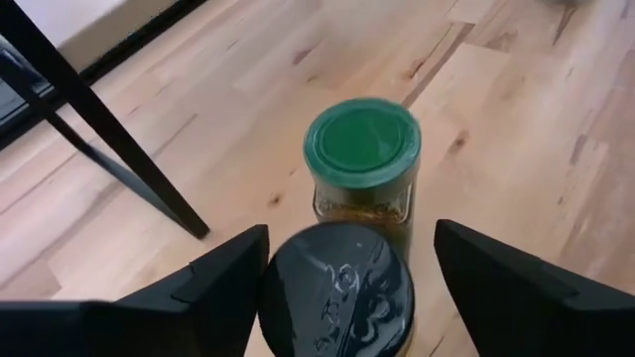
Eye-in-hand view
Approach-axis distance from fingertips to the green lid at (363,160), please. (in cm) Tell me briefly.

1.4cm from the fingertips.

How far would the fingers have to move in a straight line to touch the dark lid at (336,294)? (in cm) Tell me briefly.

I estimate 2.6cm.

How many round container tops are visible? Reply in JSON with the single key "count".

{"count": 2}

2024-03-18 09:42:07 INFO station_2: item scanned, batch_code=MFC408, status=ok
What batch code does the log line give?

MFC408

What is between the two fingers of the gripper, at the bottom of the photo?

A container with a round black lid is between the gripper fingers.

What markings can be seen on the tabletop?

wood grain and dark knots

